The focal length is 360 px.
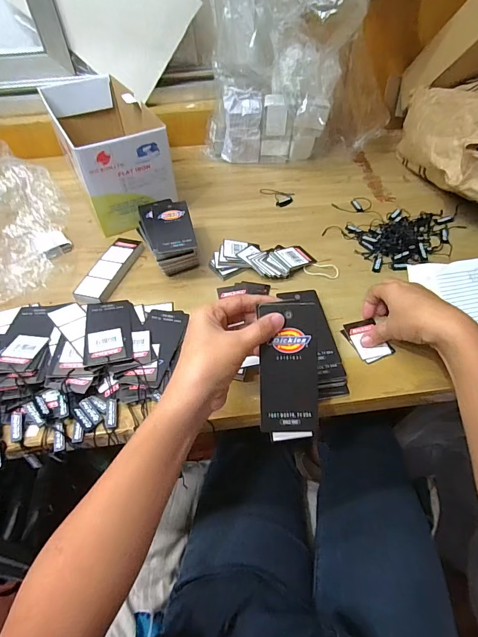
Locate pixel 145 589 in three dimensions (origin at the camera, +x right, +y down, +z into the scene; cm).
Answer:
(-11.4, 32.9, 43.7)

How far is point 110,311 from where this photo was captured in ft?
1.424

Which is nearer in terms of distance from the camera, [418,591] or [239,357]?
[239,357]

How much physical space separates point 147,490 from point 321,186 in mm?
552

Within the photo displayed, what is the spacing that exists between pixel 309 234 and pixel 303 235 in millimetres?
10

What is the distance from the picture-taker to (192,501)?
1.660 feet

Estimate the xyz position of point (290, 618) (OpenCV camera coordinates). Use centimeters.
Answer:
(5.4, 31.1, 37.3)

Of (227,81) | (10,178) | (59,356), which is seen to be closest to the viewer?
(59,356)

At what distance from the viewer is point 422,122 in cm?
56.0

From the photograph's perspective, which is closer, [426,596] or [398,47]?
[426,596]

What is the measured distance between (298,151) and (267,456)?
1.764 feet

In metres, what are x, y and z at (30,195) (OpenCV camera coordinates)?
(-0.278, -0.164, 0.479)

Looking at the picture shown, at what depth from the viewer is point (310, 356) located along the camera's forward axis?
30.6 centimetres

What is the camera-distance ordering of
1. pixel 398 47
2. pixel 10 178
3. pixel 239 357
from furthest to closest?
pixel 398 47
pixel 10 178
pixel 239 357

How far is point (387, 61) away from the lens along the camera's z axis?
0.669 metres

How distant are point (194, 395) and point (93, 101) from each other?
637mm

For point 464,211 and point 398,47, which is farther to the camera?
point 398,47

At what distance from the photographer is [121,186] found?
0.502 meters

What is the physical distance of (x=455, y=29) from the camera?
1.853ft

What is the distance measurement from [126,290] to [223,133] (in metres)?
0.389

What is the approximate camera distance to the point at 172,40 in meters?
0.637

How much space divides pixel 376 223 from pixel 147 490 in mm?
474

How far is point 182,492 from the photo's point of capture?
50.0 cm
